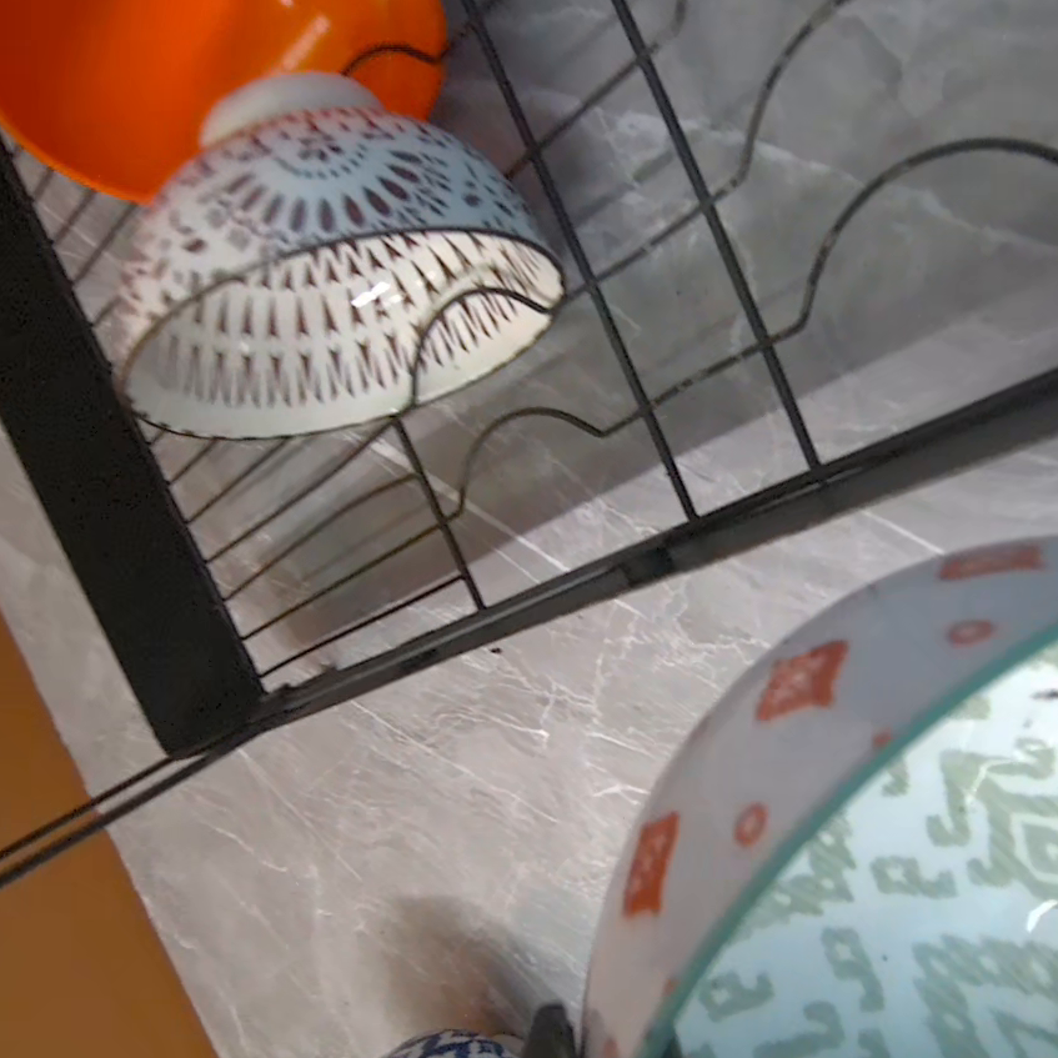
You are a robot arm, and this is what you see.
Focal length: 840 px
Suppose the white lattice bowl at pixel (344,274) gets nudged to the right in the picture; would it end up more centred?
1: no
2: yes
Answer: 2
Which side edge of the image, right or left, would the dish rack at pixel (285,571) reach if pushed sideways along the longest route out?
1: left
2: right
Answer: 2
